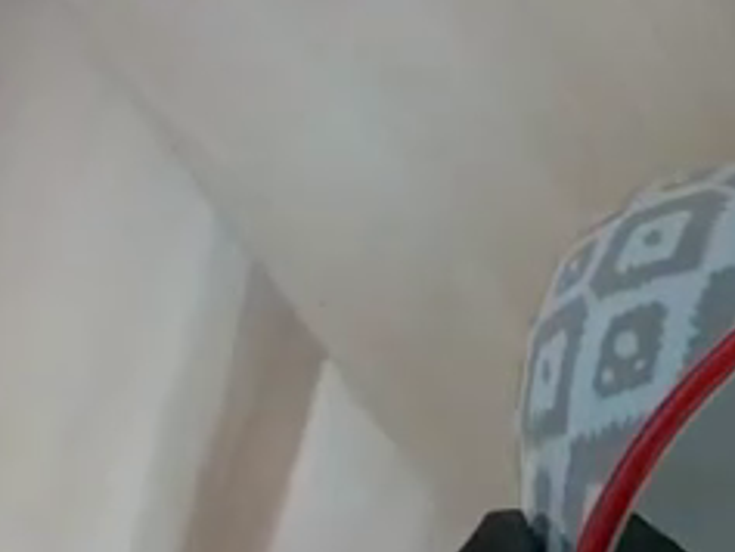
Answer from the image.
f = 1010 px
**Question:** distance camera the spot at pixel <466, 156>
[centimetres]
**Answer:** 24.7

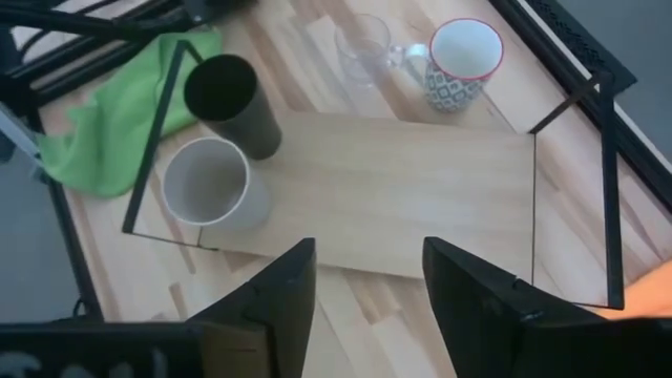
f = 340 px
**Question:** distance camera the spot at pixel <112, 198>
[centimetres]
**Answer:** 51.0

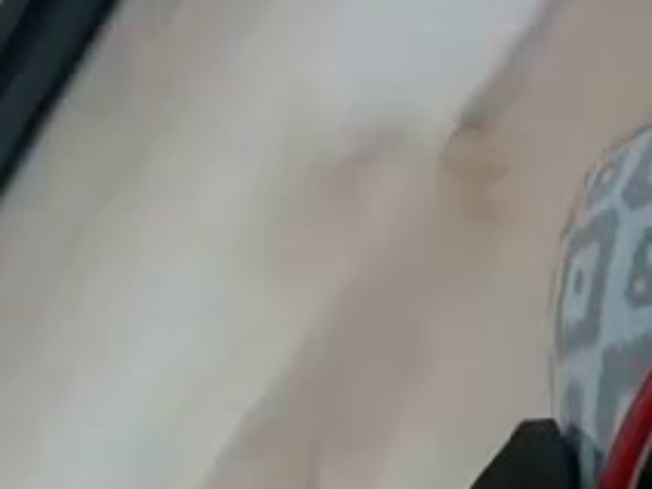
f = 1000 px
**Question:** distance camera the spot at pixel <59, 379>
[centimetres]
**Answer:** 31.7

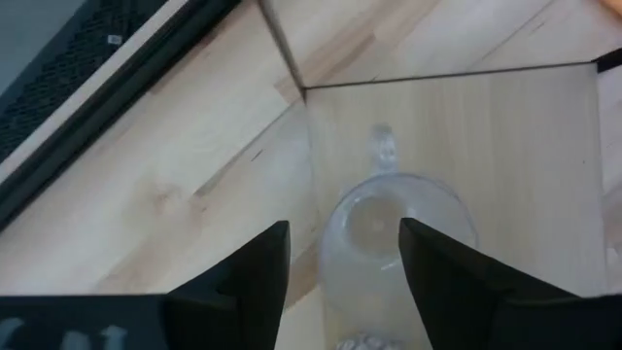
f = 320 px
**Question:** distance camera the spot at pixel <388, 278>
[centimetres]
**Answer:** 22.2

